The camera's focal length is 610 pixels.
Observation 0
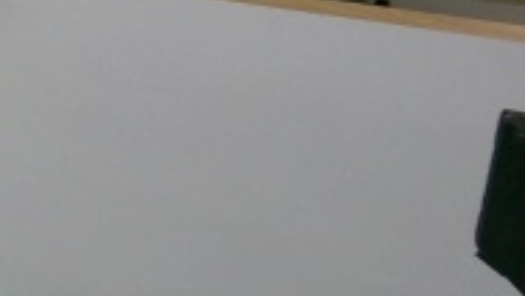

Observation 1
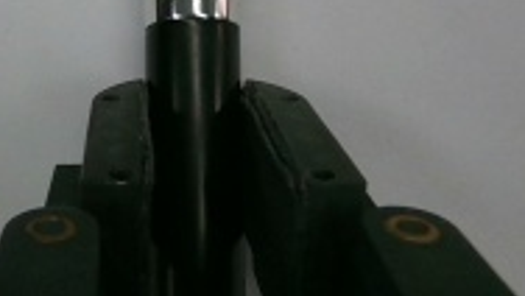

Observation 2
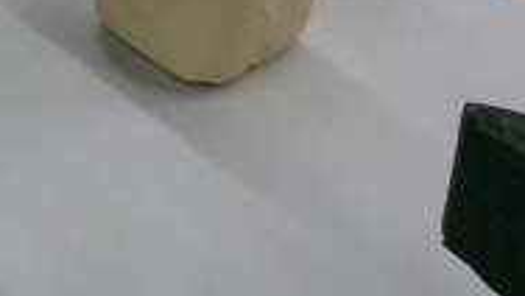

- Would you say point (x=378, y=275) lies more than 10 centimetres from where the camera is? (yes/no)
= yes
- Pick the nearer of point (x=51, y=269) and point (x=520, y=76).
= point (x=51, y=269)
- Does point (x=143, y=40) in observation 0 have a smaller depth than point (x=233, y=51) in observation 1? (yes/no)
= no
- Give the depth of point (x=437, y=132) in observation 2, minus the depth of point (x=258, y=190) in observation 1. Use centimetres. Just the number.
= 19.2
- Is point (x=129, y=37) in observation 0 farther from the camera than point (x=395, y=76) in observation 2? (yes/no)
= yes
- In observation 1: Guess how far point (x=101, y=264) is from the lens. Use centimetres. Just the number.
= 6.3
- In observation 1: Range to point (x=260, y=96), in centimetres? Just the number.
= 8.8
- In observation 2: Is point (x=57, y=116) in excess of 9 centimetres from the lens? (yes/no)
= yes
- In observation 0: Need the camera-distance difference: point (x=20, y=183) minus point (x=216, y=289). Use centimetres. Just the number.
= 3.2
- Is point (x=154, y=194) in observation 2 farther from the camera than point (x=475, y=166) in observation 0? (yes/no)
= no
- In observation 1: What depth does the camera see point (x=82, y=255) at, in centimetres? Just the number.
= 6.0
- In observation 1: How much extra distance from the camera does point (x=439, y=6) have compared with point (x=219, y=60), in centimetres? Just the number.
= 3.8
